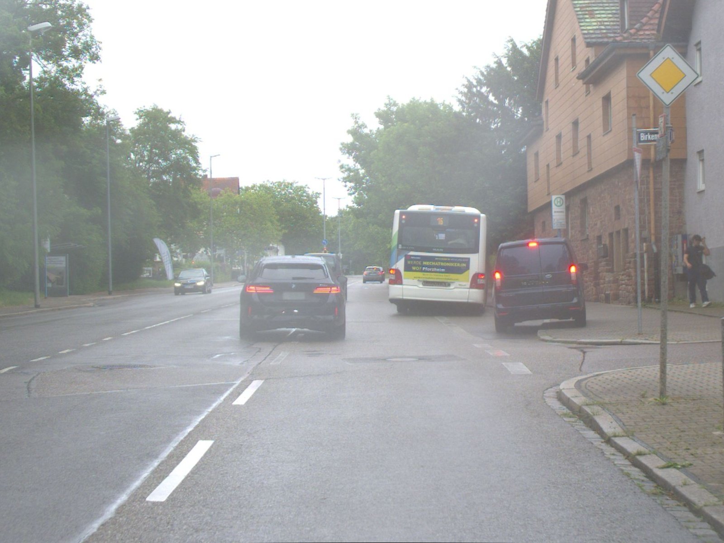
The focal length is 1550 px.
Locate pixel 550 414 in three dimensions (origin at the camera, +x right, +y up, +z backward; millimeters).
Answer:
(1755, -1323, -14457)

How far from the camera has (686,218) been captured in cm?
4114

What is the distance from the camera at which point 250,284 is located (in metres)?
26.6

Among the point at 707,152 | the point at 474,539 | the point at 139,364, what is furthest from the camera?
the point at 707,152

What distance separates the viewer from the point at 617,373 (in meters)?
17.6

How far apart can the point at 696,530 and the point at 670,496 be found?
118 centimetres

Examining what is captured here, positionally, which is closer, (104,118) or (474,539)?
(474,539)

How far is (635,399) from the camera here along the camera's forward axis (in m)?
14.5

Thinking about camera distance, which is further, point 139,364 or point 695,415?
point 139,364

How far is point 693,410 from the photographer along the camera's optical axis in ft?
44.9

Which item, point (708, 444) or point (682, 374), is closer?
point (708, 444)

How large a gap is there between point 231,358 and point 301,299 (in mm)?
4630

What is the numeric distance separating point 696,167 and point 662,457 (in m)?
31.1

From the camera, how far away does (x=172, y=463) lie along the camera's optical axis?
11.1m

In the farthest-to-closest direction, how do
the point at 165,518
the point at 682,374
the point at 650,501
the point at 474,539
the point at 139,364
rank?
the point at 139,364, the point at 682,374, the point at 650,501, the point at 165,518, the point at 474,539

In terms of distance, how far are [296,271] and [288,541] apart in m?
18.7

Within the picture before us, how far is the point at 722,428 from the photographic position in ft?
41.0

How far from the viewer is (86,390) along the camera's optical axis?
54.7 ft

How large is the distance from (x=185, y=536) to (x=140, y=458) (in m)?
3.13

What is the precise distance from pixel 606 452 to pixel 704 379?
507cm

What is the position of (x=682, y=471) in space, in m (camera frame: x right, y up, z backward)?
(2.15, -1.34, -10.40)

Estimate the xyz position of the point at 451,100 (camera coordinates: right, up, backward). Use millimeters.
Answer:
(4053, 7703, -70137)

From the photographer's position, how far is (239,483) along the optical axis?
10.2 metres
